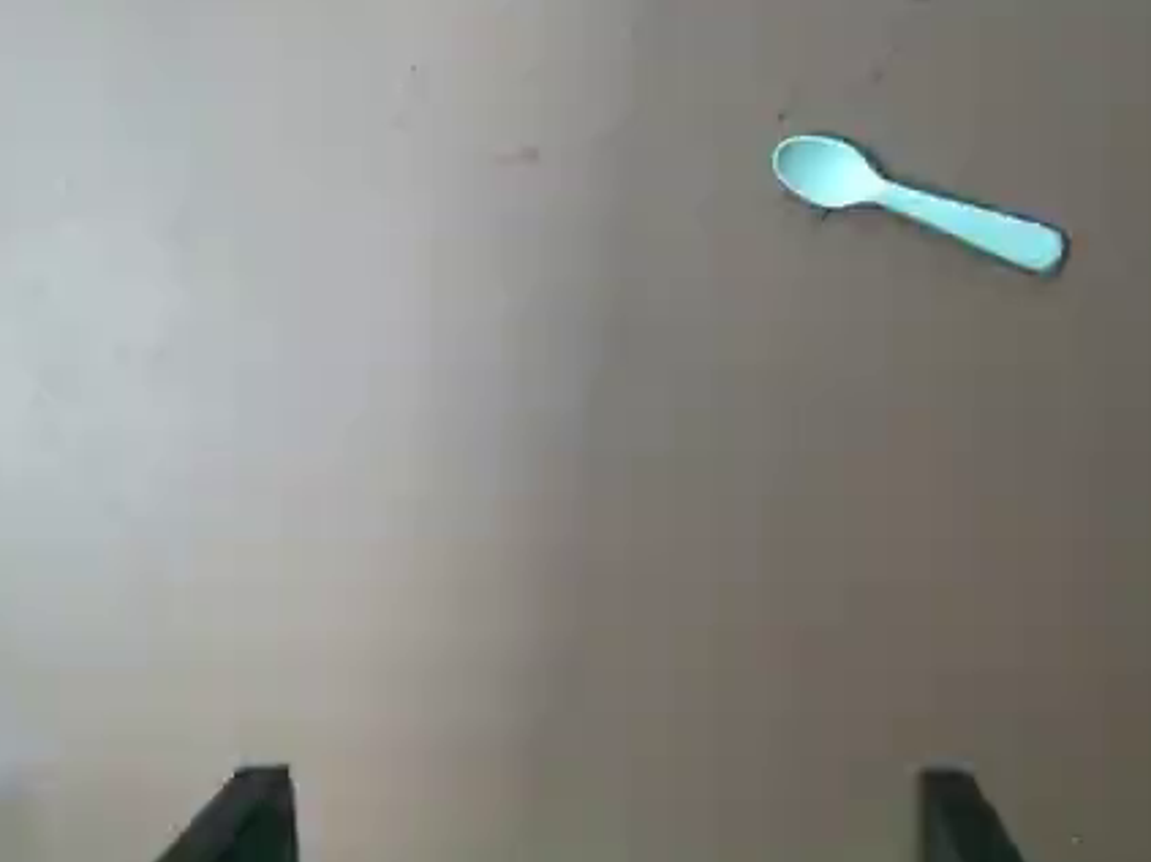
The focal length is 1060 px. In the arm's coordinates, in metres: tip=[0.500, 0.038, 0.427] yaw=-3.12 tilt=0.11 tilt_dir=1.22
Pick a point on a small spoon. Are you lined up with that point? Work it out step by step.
Small spoon: pixel (823, 169)
Going straight down, the gripper lands at: (689, 347)
Gap right in the image ≈ 0.069 m
Gap up in the image ≈ 0.092 m
Image right, in the arm's axes = (cos(yaw), sin(yaw)) = (cos(-3.12), sin(-3.12)) = (-1.000, -0.022)
Image up, in the arm's axes = (-sin(yaw), cos(yaw)) = (0.022, -1.000)
Move = gap right × image right + gap up × image up = 0.069 × (-1.000, -0.022) + 0.092 × (0.022, -1.000) = (-0.067, -0.094) m
New position = tip + move = (0.500, 0.038) + (-0.067, -0.094) = (0.433, -0.056) m
Distance to move = √((-0.067)² + (-0.094)²) = 0.115 m
Lined up (within 0.02 m)? 0.115 ≥ 0.02, so no
